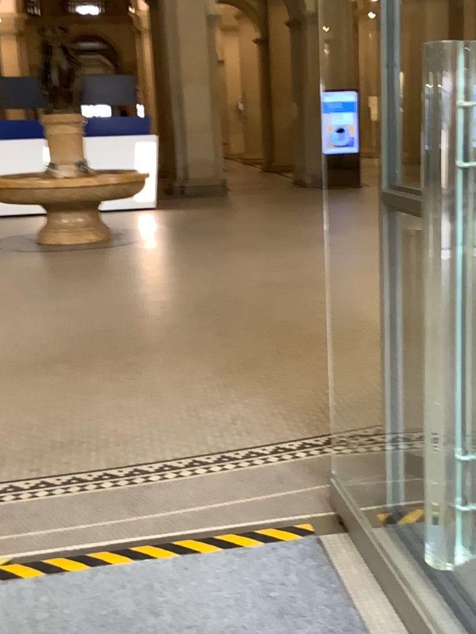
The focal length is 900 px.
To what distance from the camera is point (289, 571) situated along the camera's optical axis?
281 cm

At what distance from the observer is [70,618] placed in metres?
2.64

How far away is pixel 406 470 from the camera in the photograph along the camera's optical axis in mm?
3398

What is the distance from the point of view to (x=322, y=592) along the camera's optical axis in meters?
2.67

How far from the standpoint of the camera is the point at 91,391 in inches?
188

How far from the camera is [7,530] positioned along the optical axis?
3238mm

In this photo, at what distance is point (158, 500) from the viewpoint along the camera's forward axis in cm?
342

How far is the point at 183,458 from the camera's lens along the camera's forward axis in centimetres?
381

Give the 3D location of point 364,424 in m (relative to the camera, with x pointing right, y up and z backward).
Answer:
(0.57, -0.49, -4.01)

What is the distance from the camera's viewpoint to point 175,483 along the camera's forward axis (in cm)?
357
